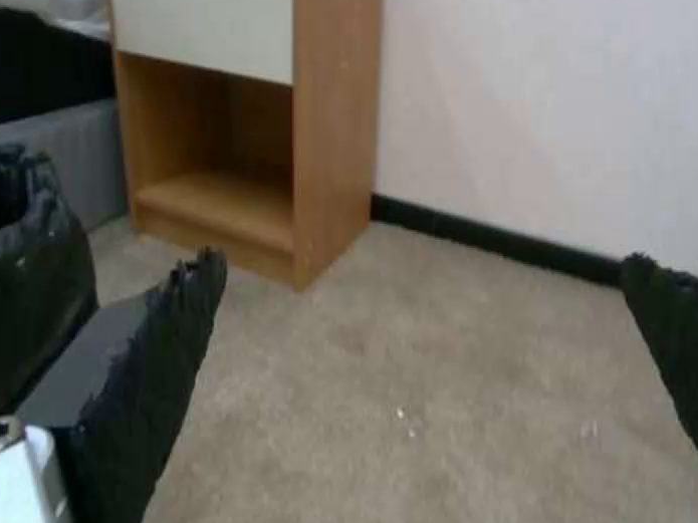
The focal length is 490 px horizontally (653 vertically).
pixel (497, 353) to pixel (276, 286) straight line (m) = 0.401
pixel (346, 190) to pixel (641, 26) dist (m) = 0.580
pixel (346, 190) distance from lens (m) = 0.998
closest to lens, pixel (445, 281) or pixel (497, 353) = pixel (497, 353)
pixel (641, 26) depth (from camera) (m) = 0.821
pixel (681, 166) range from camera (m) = 0.846
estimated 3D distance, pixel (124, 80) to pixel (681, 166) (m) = 1.034
